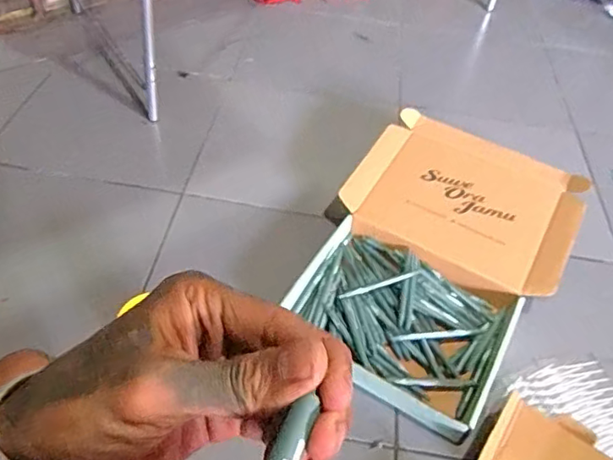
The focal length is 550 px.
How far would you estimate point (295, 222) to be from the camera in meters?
0.979

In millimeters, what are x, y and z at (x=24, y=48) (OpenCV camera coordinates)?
(-655, -421, 1242)

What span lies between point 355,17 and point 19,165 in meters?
0.946

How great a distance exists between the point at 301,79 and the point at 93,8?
0.606 meters

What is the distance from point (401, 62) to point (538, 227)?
0.618m

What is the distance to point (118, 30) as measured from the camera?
4.692ft

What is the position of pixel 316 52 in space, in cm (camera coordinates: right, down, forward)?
(2.4, -44.0, 135.0)

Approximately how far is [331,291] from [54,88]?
770 millimetres

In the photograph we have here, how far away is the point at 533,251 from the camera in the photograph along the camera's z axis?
35.72 inches

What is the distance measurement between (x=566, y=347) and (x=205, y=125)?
77.5 cm

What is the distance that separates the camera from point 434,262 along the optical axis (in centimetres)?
91.1

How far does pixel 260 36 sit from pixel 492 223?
0.780 m

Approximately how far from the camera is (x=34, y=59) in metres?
1.230

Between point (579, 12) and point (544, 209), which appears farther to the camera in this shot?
point (579, 12)

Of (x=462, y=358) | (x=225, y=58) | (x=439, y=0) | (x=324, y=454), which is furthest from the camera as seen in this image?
(x=439, y=0)

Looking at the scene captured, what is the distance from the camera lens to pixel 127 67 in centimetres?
118.6

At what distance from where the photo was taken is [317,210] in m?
0.981

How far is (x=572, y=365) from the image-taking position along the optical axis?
84.2cm

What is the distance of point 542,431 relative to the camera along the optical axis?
768mm

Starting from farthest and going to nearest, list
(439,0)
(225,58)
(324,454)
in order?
(439,0), (225,58), (324,454)

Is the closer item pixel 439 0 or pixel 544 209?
pixel 544 209

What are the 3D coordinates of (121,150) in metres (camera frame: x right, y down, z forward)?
(-0.357, -0.153, 1.047)
